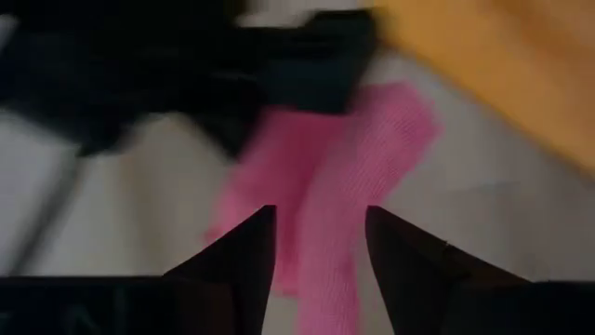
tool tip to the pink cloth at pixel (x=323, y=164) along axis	10.2 cm.
